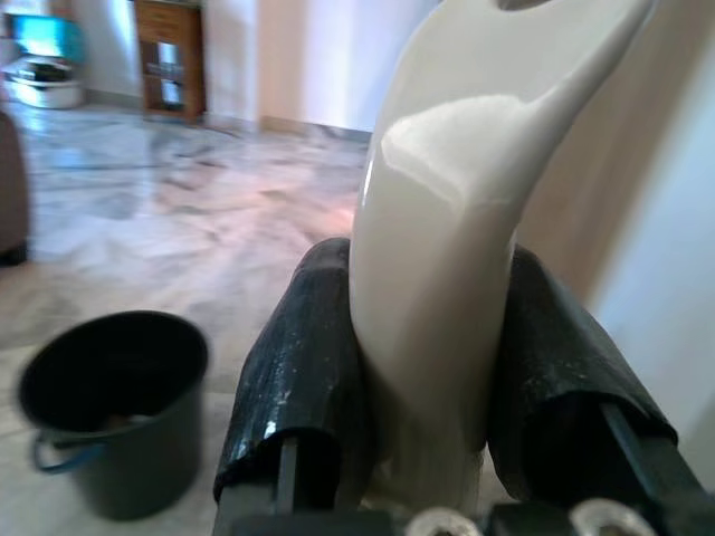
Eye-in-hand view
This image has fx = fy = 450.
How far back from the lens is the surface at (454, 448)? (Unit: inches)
Looks like 2.6 in.
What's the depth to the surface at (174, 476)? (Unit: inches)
Around 31.3 in.
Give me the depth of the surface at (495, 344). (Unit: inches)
About 2.4 in from the camera.
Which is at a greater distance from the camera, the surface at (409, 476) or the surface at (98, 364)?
The surface at (98, 364) is further away.
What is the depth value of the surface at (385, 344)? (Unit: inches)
Roughly 2.4 in from the viewpoint.
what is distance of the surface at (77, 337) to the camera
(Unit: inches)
It's roughly 31.5 in from the lens.
